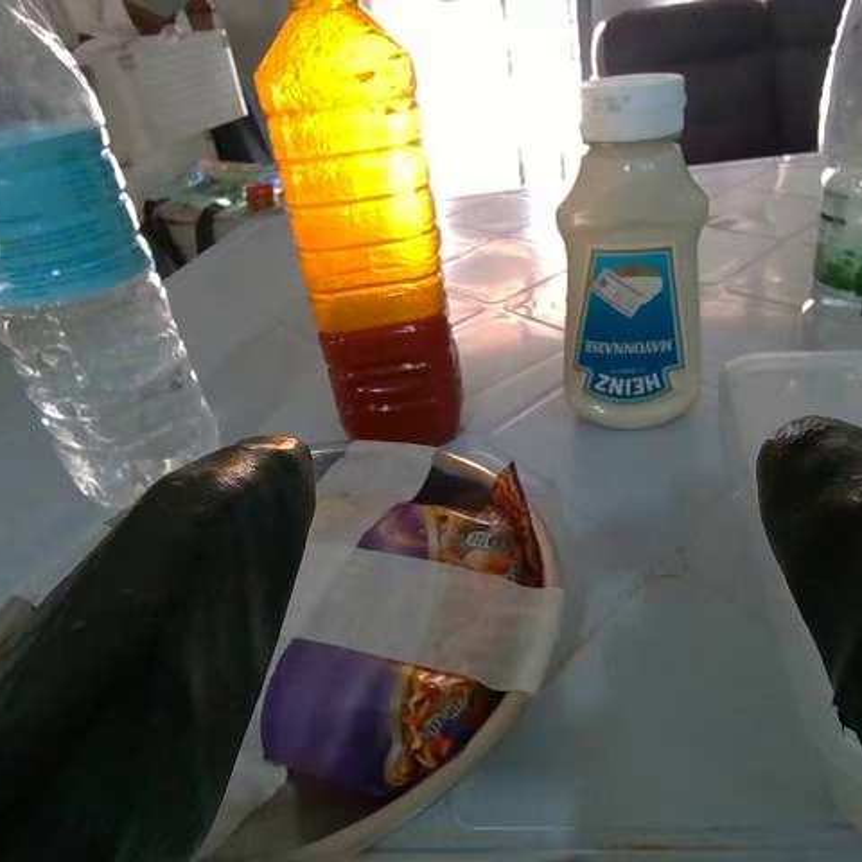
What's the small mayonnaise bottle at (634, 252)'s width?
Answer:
0.053 m
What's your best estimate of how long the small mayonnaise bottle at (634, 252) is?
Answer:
0.139 m
